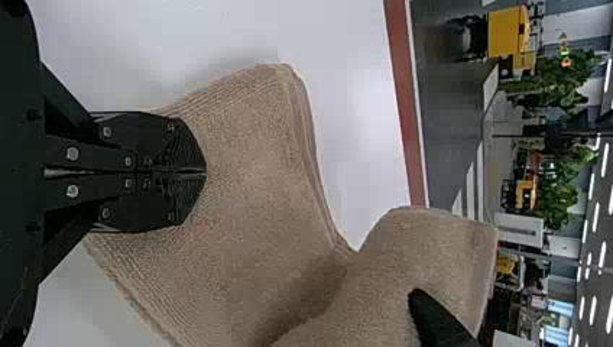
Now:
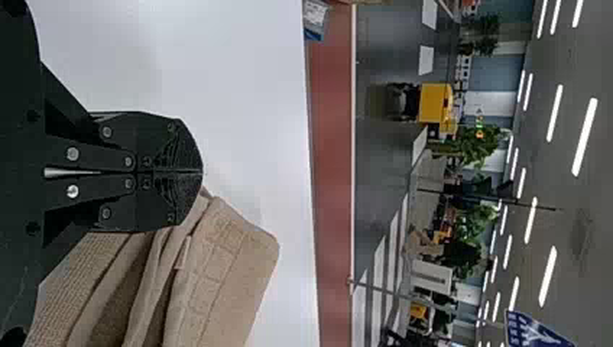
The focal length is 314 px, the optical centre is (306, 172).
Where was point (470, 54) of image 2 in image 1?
out of view
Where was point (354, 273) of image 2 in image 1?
hidden
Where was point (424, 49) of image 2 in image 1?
out of view
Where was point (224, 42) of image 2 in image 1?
out of view
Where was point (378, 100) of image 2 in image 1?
[437, 42]
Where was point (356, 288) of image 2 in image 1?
hidden
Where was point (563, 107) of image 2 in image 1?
out of view
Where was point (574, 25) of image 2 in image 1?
out of view
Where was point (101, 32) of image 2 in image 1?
out of view
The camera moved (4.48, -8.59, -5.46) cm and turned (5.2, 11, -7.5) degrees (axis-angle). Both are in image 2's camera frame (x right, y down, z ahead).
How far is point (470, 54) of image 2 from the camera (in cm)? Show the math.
In image 1: out of view, so can't triangulate
Estimated depth ≈ 1254.8 cm
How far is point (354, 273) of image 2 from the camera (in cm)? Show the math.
In image 1: hidden, so can't triangulate
Estimated depth ≈ 372.4 cm
